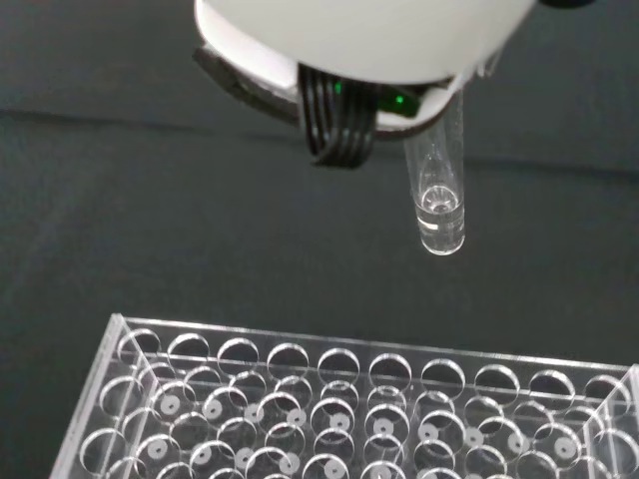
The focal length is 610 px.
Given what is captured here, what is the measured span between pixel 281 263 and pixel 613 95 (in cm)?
31.1

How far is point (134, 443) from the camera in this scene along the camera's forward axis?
0.323m

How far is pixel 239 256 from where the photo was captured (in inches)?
16.09

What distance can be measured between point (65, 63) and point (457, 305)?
0.400m

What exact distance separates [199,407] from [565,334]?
219 millimetres

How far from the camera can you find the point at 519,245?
0.410m

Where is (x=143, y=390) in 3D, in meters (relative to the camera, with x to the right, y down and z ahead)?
(-0.099, 0.083, 0.339)

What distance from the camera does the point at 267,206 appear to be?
43.6 centimetres

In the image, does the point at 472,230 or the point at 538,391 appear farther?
the point at 472,230

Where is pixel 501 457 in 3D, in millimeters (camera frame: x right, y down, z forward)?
(93, 113, 320)

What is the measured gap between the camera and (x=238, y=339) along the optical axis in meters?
0.357

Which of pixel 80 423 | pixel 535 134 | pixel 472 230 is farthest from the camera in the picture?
pixel 535 134

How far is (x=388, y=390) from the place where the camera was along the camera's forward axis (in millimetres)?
343

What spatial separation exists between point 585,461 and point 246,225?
251 mm

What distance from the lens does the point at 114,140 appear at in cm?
48.0

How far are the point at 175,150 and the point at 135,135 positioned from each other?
0.125ft

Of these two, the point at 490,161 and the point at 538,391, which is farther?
the point at 490,161

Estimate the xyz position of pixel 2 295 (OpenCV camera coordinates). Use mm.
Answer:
(-204, 36, 394)

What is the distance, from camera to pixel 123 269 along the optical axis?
1.327ft

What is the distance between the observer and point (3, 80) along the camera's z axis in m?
0.527

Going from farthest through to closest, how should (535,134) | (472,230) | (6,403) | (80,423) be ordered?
(535,134) > (472,230) > (6,403) > (80,423)

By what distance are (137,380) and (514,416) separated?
207mm

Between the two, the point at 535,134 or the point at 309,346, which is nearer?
the point at 309,346
